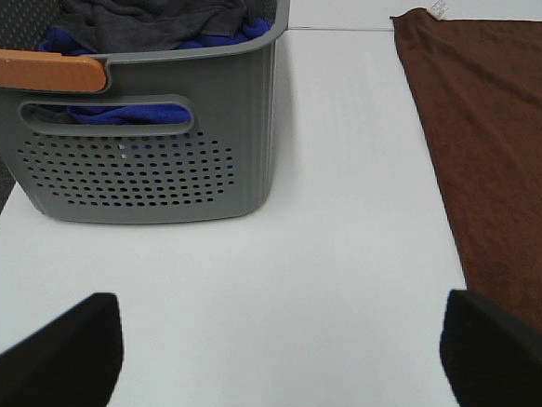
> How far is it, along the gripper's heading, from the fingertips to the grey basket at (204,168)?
around 271 millimetres
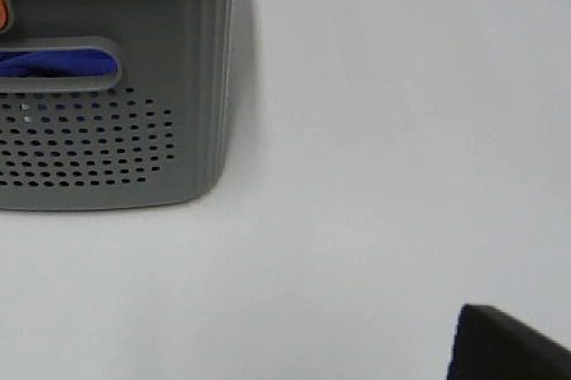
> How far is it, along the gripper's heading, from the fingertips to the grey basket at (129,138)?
around 273 millimetres
